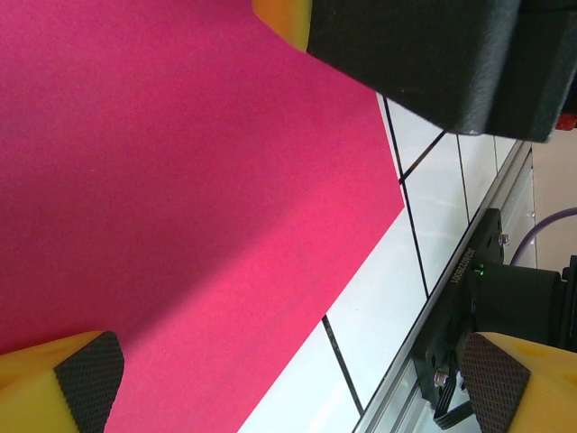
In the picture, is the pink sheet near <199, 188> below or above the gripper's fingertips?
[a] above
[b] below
a
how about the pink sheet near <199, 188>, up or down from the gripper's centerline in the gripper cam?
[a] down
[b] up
b
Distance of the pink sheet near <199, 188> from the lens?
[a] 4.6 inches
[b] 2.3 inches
a
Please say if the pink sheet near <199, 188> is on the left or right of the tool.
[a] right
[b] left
b
